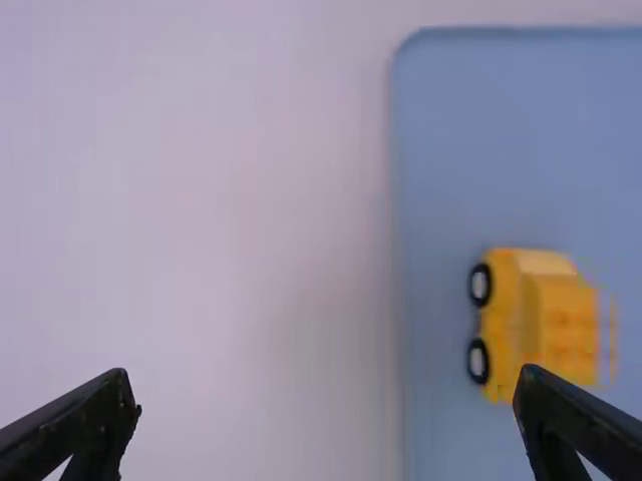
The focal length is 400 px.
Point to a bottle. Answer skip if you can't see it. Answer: skip
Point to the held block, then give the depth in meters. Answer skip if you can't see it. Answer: skip
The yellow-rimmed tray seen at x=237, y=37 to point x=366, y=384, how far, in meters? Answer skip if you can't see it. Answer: skip
So how far away from us is the blue plastic tray seen at x=493, y=130 in this picture, in meters? Answer skip if you can't see it. Answer: 0.274 m
